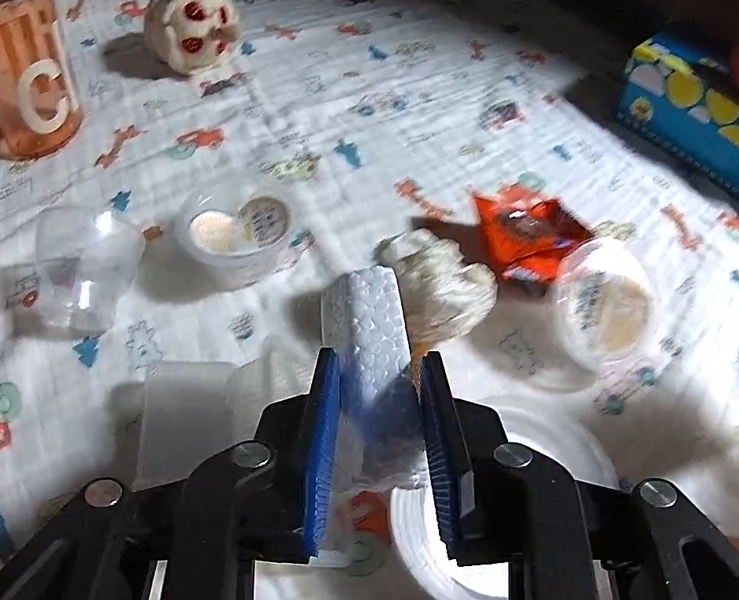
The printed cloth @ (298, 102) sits 37 centimetres from the camera.
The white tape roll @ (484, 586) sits 17 centimetres from the camera.
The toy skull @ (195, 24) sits 34 centimetres from the camera.
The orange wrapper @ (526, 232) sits 27 centimetres from the camera.
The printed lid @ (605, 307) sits 24 centimetres from the camera.
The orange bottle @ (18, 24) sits 22 centimetres from the camera.
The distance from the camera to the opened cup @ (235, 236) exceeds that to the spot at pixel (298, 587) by 8 centimetres.
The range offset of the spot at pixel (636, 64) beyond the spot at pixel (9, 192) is 7 centimetres.
